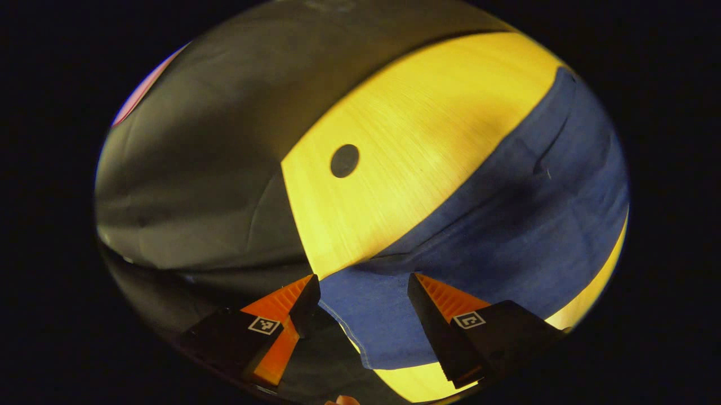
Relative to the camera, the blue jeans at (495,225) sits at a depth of 13 centimeters.
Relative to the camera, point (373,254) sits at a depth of 19 centimeters.
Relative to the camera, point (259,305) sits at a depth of 8 centimeters.
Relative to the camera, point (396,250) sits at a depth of 18 centimeters.
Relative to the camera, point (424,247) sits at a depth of 16 centimeters.
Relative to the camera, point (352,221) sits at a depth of 22 centimeters.
